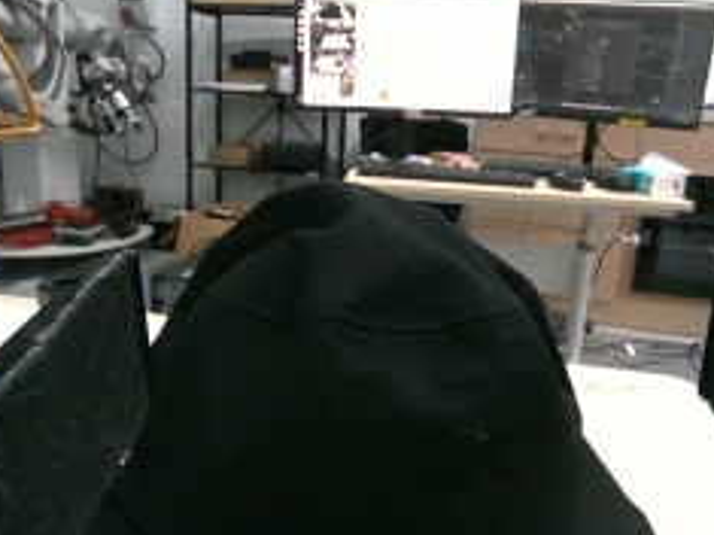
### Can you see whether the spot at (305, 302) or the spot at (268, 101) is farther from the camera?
the spot at (268, 101)

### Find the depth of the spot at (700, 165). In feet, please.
8.0ft

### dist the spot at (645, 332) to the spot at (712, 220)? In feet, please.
1.6ft

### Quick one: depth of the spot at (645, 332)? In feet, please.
8.6ft

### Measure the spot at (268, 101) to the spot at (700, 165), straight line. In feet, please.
7.0ft

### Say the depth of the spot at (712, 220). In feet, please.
8.2ft

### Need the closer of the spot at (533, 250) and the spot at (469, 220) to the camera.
the spot at (533, 250)

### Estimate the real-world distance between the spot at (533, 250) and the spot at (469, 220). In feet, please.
2.0ft

